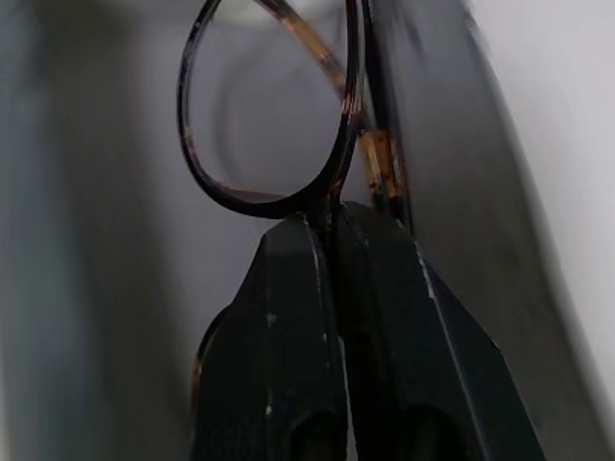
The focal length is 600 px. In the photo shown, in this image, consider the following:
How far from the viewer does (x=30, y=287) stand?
120mm

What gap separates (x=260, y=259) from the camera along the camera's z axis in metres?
0.078

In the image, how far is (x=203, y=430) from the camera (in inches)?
2.34

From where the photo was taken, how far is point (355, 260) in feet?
0.245

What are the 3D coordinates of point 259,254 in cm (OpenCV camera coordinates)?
(-0.7, 0.3, 8.1)

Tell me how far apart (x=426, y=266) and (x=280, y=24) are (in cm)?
10.0

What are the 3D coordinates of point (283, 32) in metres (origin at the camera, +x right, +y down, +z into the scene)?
(-0.006, -0.052, 0.152)

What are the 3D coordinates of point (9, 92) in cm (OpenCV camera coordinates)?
(-6.9, -3.2, 13.0)

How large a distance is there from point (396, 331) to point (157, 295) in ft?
0.247

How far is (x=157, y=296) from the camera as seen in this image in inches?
5.02

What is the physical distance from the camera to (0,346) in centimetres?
11.6

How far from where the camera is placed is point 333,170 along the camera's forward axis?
4.55 inches

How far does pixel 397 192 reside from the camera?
4.43 inches

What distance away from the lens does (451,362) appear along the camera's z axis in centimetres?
6.4

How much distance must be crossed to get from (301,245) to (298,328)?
17 millimetres

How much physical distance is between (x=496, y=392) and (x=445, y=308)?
0.011m

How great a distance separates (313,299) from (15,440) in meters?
0.076
